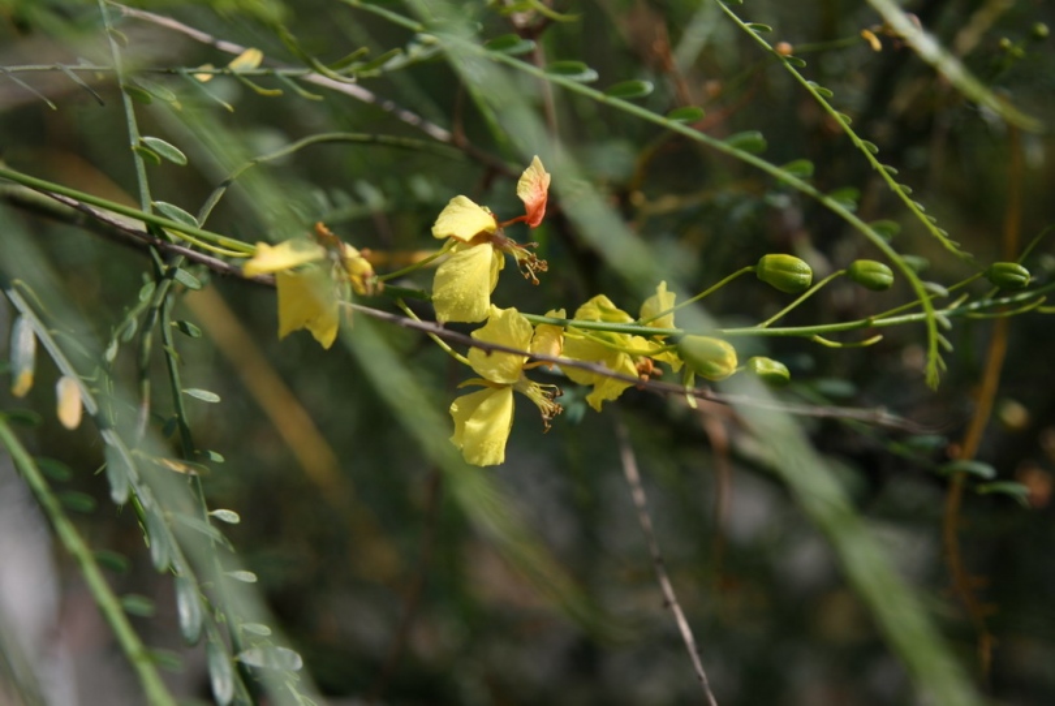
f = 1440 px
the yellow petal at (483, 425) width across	0.008 m
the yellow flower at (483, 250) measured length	0.024 m
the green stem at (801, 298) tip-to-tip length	0.013 m
